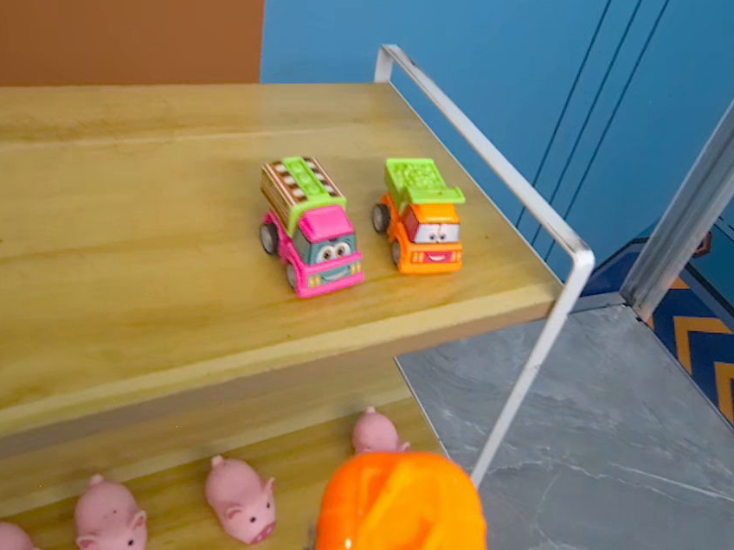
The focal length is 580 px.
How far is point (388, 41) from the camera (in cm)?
48.6
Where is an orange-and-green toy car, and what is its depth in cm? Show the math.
Pixel: (415, 215)
Endpoints: (415, 274), (420, 159)
Size in pixels = √((420 − 415)² + (274 − 159)²) = 115 px
Physical size ≈ 5.3 cm
Distance = focal length × physical size / size in pixels = 580 × 5.3 / 115 = 26.7 cm
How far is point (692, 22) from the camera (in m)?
0.598
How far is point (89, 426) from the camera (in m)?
0.185
